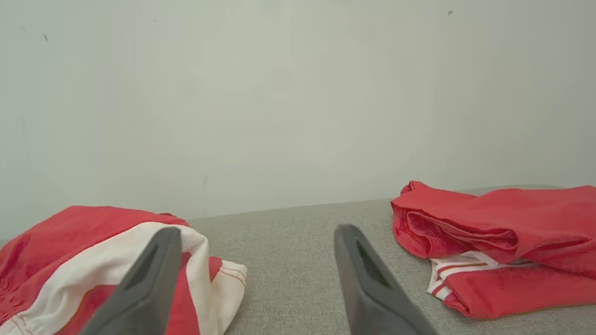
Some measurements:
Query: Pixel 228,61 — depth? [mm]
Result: 569 mm.
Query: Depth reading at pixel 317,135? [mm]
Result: 599 mm.
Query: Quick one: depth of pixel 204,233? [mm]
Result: 420 mm.
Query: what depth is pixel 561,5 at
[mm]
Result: 561 mm.
